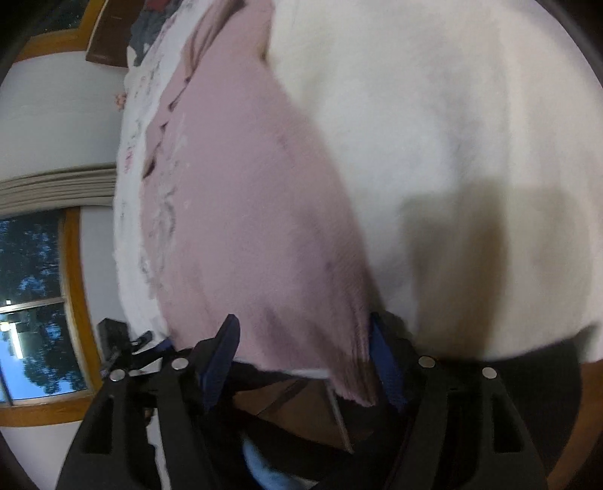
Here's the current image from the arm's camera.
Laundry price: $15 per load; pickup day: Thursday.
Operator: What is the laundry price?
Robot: The laundry price is $15 per load.
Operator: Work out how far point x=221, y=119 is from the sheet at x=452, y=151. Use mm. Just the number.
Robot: 189
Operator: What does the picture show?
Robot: A black gripper is at the edge of a pink cloth lying on a larger off-white cloth, in a room with a window.
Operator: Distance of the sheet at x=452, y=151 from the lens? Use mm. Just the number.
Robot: 69
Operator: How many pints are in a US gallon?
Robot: 8 pints
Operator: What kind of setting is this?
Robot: Indoors, in a room with a window
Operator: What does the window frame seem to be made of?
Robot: Wood
